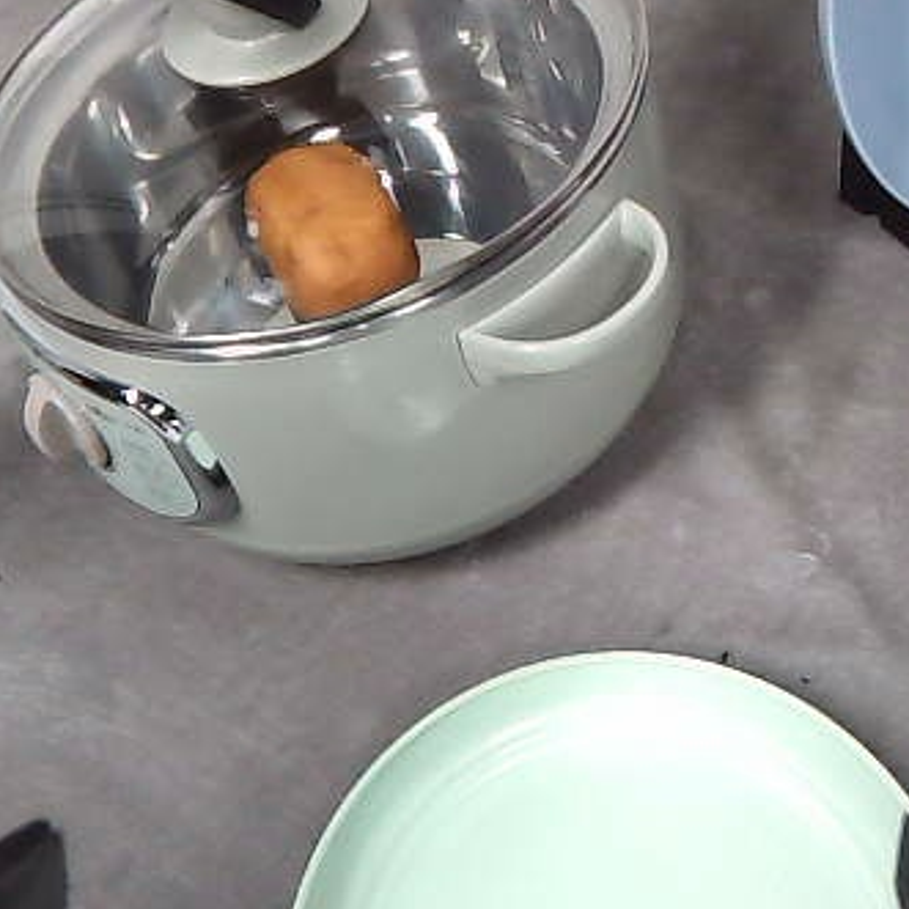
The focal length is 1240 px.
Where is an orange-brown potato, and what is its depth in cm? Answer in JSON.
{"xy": [336, 223], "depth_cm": 44.5}
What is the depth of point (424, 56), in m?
0.486
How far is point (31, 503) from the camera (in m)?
0.534
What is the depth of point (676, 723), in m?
0.405
